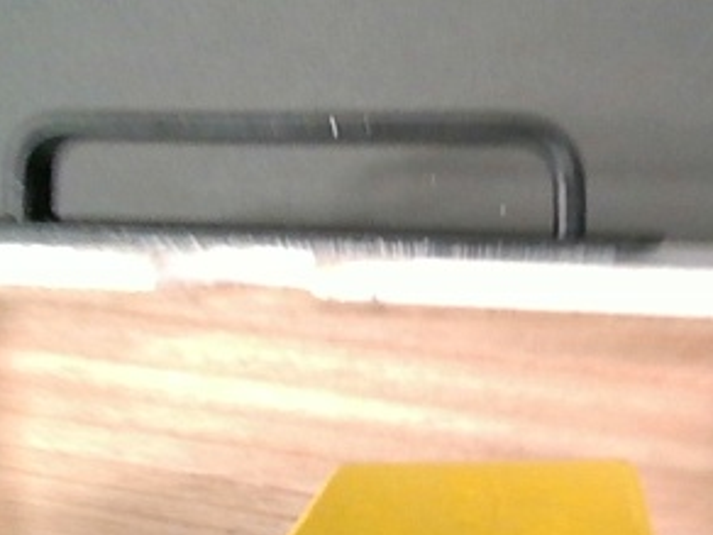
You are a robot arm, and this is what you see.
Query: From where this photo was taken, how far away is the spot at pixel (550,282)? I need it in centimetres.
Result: Close to 19.9 centimetres.
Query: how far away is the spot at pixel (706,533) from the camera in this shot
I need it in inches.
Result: That's 10.1 inches.
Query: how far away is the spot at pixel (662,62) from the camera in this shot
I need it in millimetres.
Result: I'd say 349 millimetres.
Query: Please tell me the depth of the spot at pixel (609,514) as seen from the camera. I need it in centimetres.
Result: The depth is 12.6 centimetres.
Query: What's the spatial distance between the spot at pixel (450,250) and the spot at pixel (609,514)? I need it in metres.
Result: That's roughly 0.129 metres.
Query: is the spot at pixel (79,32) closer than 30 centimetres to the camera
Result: No.
